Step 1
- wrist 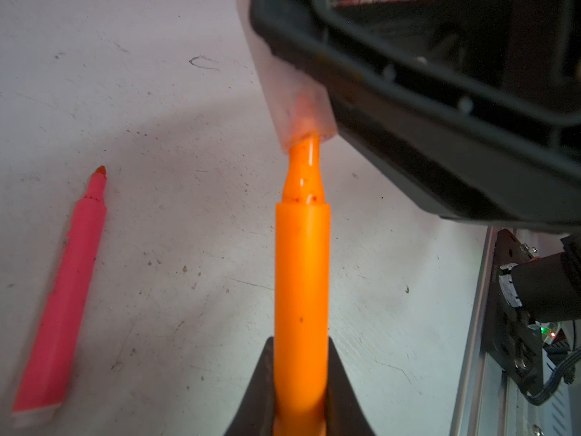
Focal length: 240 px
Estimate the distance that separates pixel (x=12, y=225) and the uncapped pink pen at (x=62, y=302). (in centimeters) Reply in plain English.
5.4 centimetres or so.
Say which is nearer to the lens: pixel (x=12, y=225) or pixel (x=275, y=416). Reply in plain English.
Should be pixel (x=275, y=416).
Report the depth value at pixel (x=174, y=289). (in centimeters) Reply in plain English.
About 15.2 centimetres from the camera.
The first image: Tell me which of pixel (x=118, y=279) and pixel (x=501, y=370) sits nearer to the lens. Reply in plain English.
Going with pixel (x=118, y=279).
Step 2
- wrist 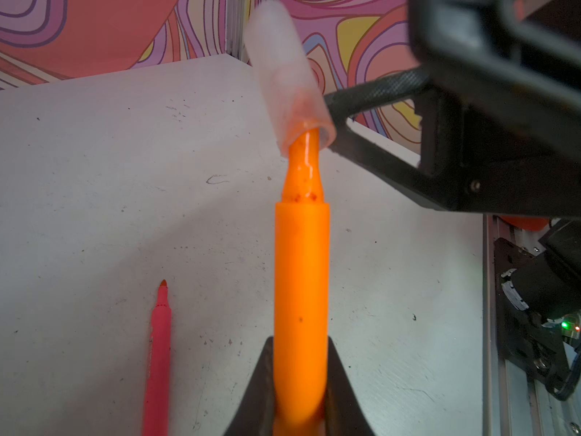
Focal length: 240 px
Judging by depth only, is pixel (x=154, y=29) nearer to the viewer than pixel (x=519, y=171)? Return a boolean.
false
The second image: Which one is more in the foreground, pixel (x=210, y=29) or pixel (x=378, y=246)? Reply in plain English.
Pixel (x=378, y=246), by the look of it.
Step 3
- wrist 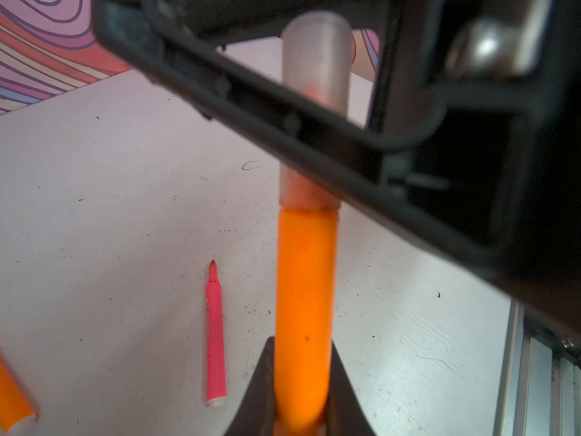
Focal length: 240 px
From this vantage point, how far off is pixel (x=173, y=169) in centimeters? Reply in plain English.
34.6 centimetres, roughly.
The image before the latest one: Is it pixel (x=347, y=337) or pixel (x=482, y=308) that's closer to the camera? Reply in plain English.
Pixel (x=347, y=337).
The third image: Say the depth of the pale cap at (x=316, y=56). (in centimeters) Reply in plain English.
Roughly 5.7 centimetres.
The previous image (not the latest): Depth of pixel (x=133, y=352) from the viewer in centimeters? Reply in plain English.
Maybe 19.5 centimetres.
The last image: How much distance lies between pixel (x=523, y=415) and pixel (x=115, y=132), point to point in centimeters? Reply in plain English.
58.8 centimetres
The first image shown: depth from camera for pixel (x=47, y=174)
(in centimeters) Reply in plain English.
That's 15.1 centimetres.
